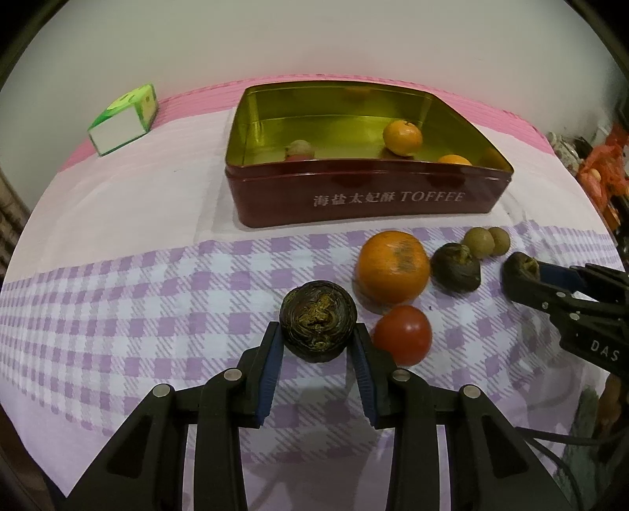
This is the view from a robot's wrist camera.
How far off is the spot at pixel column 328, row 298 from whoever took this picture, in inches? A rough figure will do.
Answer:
4 inches
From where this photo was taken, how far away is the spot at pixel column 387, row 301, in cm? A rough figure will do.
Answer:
12 centimeters
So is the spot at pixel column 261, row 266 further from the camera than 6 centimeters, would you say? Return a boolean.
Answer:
true
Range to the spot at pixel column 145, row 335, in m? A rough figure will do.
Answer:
0.12 meters
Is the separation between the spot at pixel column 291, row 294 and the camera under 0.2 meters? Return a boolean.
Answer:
true
